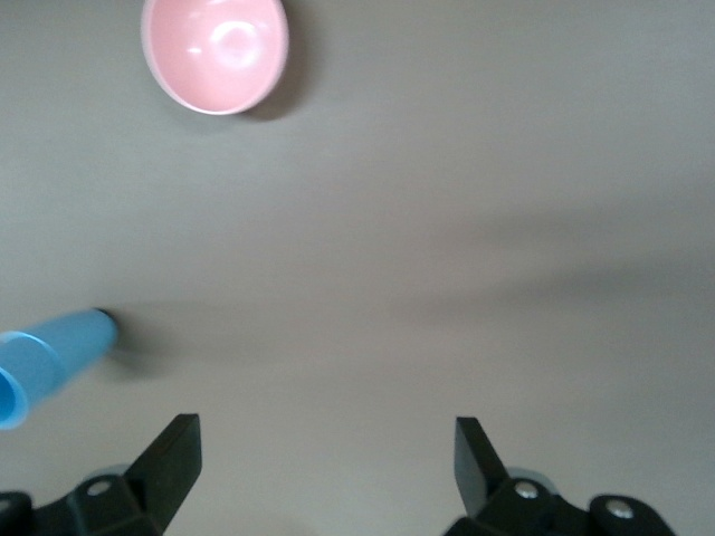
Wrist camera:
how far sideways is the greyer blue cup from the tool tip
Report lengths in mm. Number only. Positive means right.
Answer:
-302
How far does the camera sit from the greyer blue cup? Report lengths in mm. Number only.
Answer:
430
